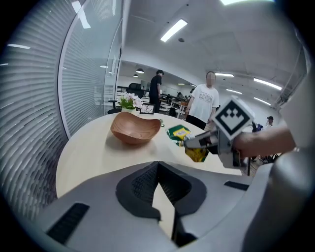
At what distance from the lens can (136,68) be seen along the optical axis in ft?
10.280

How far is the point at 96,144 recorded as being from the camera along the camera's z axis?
0.261 meters

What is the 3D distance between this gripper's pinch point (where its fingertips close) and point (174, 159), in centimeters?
20.7

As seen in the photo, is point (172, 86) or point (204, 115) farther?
point (172, 86)

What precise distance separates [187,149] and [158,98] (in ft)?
7.604

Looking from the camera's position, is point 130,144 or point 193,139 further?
point 130,144

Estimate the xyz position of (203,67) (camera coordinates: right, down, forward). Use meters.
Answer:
(2.747, -3.566, 3.324)

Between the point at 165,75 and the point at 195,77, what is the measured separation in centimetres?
180.1

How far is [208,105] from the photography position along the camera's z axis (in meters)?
1.033

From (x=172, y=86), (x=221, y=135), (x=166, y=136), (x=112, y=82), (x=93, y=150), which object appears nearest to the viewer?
(x=221, y=135)

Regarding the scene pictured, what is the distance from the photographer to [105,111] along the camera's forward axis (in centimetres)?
129.7

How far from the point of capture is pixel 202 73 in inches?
141.03

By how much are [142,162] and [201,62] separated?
5.411 meters

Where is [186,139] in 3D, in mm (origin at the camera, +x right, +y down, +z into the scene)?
(93, 42, 231)

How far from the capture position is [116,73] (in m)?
2.266

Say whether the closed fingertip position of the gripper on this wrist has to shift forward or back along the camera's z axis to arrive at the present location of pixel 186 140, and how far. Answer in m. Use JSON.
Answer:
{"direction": "forward", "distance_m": 0.115}

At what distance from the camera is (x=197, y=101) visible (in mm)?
1103

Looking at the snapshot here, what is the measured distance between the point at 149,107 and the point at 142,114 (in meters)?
0.102

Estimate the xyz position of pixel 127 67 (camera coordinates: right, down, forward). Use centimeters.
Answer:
(-147.5, -291.8, 296.2)

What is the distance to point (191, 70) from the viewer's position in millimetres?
3368

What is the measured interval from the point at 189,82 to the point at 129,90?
3.656 meters

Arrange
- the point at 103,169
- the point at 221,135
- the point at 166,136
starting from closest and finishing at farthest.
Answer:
the point at 221,135, the point at 103,169, the point at 166,136

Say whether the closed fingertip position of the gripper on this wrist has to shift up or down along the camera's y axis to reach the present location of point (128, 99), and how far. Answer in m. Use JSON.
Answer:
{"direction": "up", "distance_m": 0.247}

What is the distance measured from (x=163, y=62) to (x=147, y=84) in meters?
1.447

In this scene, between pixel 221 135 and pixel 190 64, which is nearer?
pixel 221 135

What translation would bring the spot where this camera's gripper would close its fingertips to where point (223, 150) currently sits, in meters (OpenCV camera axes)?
(0.133, -0.002, 0.015)

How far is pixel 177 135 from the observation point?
248 millimetres
